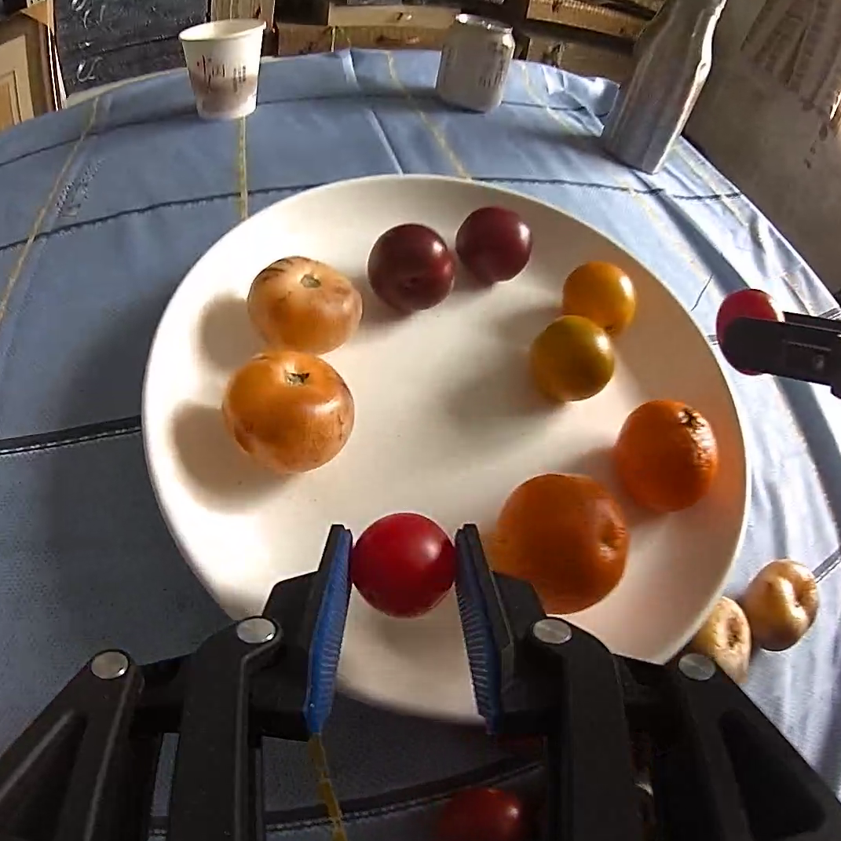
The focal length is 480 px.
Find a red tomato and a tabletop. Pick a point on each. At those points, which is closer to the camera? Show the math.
Red tomato: pixel (402, 563), depth ≈ 11.1 cm
Tabletop: pixel (16, 374), depth ≈ 18.8 cm
Depths: 11.1 < 18.8
Closer to the camera: red tomato
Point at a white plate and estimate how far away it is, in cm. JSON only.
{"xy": [220, 344], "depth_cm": 18.6}
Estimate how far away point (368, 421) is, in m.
0.192
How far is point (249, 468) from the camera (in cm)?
16.8
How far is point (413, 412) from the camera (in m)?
0.197
